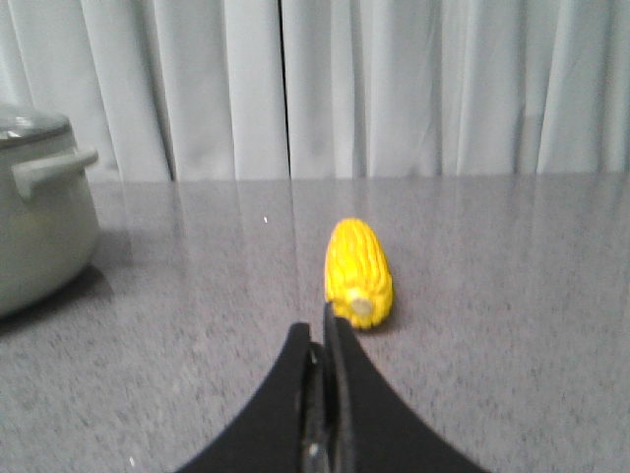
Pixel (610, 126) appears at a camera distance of 0.735m.
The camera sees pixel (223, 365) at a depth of 0.328m.
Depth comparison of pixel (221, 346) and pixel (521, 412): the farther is pixel (221, 346).
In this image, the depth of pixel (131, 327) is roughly 0.379m.
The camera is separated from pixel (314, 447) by 0.088m.
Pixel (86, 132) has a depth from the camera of 0.786m.
